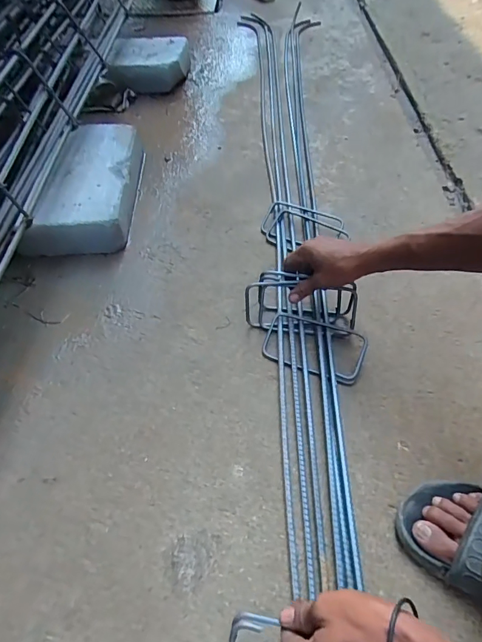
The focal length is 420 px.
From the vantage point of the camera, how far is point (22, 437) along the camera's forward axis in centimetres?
55.4

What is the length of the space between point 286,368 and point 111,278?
34.4 centimetres

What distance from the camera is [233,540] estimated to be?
18.54 inches

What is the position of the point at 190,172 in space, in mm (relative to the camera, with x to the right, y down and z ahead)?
(-109, -323, 915)

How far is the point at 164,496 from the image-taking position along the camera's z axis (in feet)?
1.641

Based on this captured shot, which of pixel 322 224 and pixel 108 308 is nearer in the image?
pixel 108 308

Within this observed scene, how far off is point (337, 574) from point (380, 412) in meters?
0.205

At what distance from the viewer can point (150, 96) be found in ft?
3.718

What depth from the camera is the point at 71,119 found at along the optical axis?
0.738m

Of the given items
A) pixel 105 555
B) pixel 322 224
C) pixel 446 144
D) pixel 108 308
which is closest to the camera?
pixel 105 555

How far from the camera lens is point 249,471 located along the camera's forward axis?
51.9cm

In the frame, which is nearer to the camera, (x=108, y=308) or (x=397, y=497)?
(x=397, y=497)

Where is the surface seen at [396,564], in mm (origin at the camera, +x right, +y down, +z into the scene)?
(166, 261, 450)

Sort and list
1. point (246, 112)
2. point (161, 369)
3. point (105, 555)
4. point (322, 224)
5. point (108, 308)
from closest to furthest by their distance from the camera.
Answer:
point (105, 555), point (161, 369), point (108, 308), point (322, 224), point (246, 112)

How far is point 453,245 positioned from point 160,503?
17.48 inches

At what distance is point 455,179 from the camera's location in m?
0.862

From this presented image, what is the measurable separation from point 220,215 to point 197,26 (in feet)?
3.352

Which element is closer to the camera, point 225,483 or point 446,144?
point 225,483

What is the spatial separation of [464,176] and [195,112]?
65.8 cm

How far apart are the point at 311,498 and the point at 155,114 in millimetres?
966

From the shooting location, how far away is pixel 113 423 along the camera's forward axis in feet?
1.841

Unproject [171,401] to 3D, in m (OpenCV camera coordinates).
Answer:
(-0.095, 0.110, 0.578)

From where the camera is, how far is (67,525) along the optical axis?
0.485 metres
